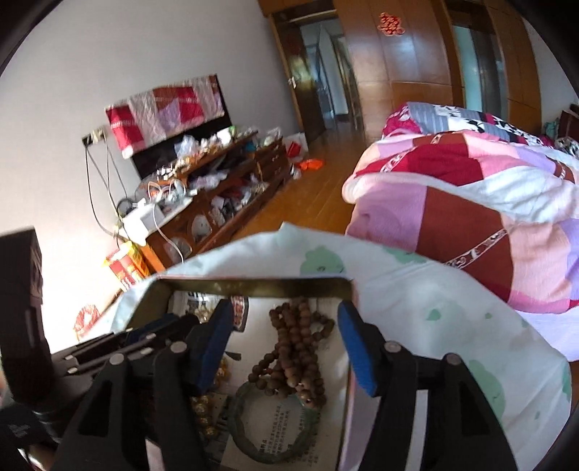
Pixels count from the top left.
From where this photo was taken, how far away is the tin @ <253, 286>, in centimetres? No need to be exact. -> ~19 cm
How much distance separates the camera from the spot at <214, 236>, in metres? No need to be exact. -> ~1.32 m
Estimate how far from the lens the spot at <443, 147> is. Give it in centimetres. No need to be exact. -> ~45 cm
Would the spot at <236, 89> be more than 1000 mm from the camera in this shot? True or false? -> true
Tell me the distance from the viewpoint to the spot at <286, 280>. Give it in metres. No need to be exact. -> ~0.18 m
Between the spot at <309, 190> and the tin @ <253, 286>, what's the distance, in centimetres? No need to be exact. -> ~166 cm
